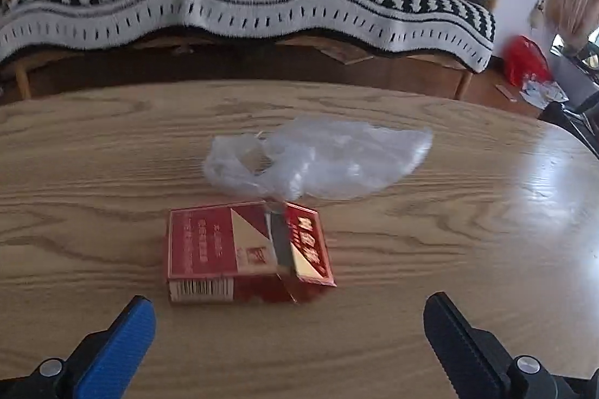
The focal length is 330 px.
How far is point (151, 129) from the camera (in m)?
0.288
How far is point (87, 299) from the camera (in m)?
0.178
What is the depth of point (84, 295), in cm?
17.9
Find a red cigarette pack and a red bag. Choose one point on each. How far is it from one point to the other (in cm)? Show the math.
Red cigarette pack: at (244, 252), depth: about 18.3 cm
Red bag: at (524, 58), depth: about 164.4 cm
Gap across the image: about 190.0 cm
Depth gap = 164.4 - 18.3 = 146.1 cm
Total distance = sqrt(gap across the image^2 + depth gap^2) = sqrt(190.0^2 + 146.1^2) = 239.7 cm
